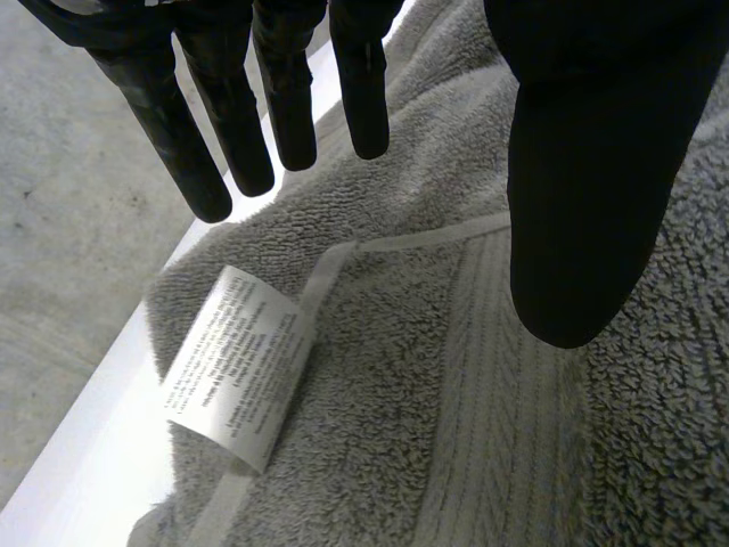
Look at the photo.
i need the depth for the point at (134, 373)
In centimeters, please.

40.4 centimeters

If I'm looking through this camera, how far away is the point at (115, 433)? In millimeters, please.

346 millimeters

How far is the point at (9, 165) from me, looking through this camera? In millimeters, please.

500 millimeters

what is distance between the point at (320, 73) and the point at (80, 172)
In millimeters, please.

348 millimeters

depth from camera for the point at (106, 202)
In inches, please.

22.3 inches

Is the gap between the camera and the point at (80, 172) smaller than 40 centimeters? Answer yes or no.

no

